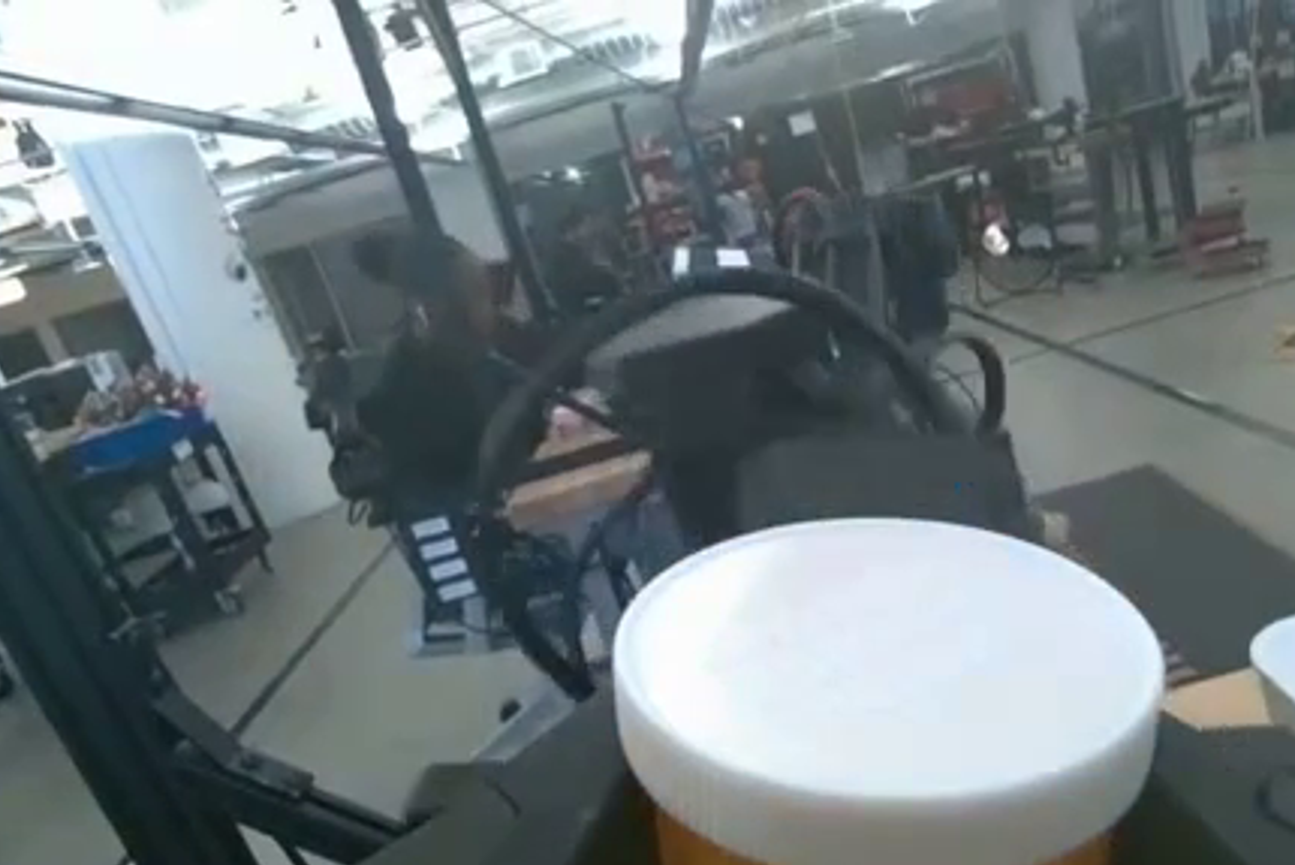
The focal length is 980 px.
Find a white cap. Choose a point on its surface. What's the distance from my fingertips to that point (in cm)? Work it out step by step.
Where the fingertips would meet: pixel (863, 708), depth ~ 10.9 cm
White cap: pixel (892, 673), depth ~ 7.0 cm
Forward = object depth - fingertip depth = 7.0 - 10.9 = -3.9 cm
Right of the fingertips ~ -0.2 cm
Down from the fingertips ~ -0.9 cm
Distance = sqrt(forward**2 + right**2 + down**2) = sqrt((-3.9)**2 + (-0.2)**2 + (-0.9)**2) = 4.0 cm
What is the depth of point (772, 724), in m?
0.066
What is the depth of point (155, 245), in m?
3.870
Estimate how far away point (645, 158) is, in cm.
433.9
